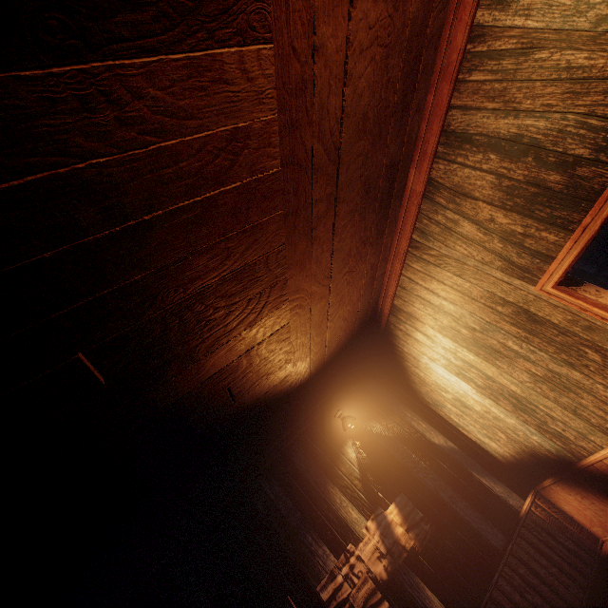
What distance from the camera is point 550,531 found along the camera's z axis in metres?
4.07

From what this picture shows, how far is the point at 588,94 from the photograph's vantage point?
218 cm

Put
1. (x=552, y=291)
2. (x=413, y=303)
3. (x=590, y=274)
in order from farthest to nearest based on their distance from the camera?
(x=590, y=274) > (x=413, y=303) > (x=552, y=291)

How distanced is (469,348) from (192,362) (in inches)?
138

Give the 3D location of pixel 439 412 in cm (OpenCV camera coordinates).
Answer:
(233, 187, 523)

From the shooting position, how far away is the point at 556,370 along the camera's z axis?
3.36 meters

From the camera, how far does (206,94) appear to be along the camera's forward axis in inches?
60.7

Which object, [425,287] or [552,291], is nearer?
[552,291]

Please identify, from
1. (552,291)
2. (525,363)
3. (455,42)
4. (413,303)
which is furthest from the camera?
(413,303)

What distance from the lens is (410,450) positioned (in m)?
4.84

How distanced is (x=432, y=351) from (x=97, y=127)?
15.1 feet

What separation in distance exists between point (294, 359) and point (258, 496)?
2246 mm

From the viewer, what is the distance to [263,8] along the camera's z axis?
1517mm

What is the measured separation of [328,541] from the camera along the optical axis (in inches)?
159

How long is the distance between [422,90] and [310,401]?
170 inches

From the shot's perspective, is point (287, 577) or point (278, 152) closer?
point (278, 152)

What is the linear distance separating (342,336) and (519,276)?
2.29 m

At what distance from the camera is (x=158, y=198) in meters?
1.64

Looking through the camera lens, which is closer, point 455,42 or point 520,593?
point 455,42

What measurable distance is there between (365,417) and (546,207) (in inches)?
155

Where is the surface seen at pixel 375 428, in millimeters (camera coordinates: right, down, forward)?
(1201, 2092, 5090)

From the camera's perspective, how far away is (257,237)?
2.29 m

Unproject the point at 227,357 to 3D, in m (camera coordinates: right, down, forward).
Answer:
(-0.71, 0.50, 2.82)
